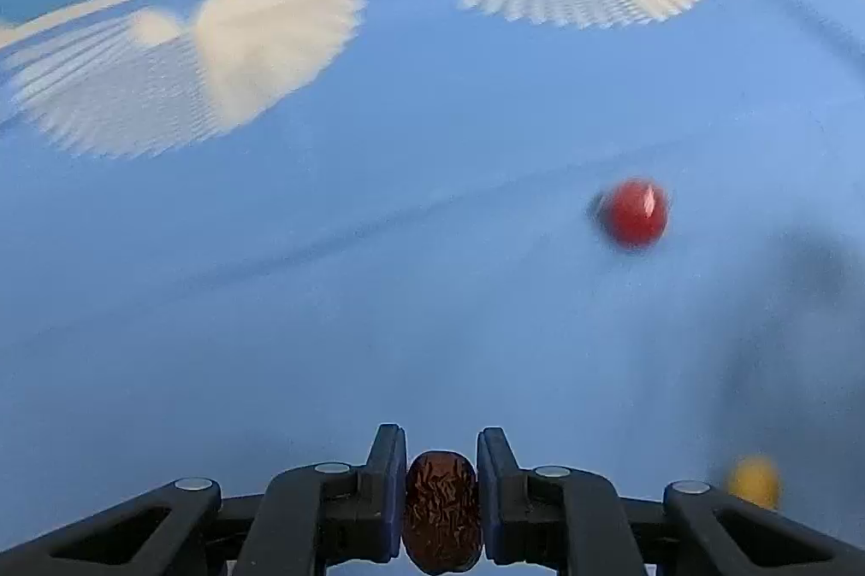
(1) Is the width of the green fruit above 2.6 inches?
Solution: This image doesn't seem to have a green fruit in it.
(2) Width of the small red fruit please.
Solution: I'd say 1.5 inches.
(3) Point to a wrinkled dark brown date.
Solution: (442, 516)
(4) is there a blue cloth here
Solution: yep
